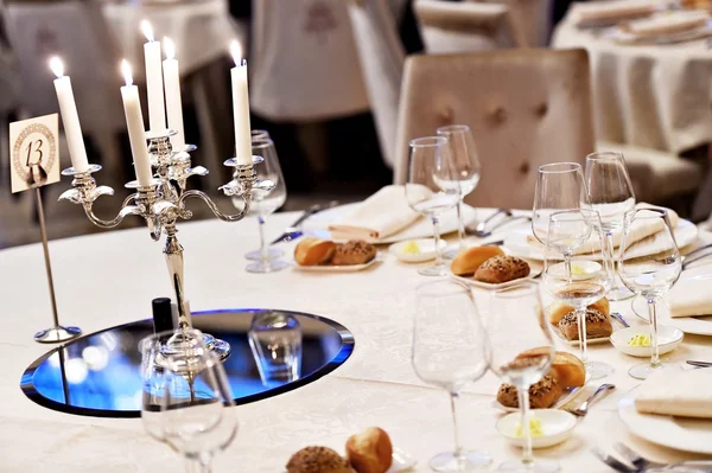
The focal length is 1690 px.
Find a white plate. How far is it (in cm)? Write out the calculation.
Pixel: (534, 251)
Endpoints: (503, 247), (695, 237)
Span in the image = sqrt((695 - 503)**2 + (247 - 237)**2) = 192 px
True span ~ 31.8 cm
Depth = focal length * true span / span in the image = 1690 * 31.8 / 192 = 279.9 cm
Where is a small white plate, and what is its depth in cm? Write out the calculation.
Pixel: (548, 427)
Endpoints: (497, 429), (574, 426)
Span in the image = sqrt((574 - 497)**2 + (429 - 426)**2) = 77 px
True span ~ 9.5 cm
Depth = focal length * true span / span in the image = 1690 * 9.5 / 77 = 208.5 cm
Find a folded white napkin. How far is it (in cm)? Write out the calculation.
Pixel: (380, 215)
Endpoints: (331, 236), (431, 191)
Span in the image = sqrt((431 - 331)**2 + (236 - 191)**2) = 110 px
True span ~ 19.3 cm
Depth = focal length * true span / span in the image = 1690 * 19.3 / 110 = 296.5 cm
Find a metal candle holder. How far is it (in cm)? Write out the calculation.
Pixel: (169, 206)
Endpoints: (67, 168), (228, 344)
Span in the image = sqrt((228 - 67)**2 + (344 - 168)**2) = 239 px
True span ~ 34.1 cm
Depth = focal length * true span / span in the image = 1690 * 34.1 / 239 = 241.1 cm
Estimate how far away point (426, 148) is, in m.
2.75
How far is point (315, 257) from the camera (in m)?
2.85
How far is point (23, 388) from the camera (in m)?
2.42
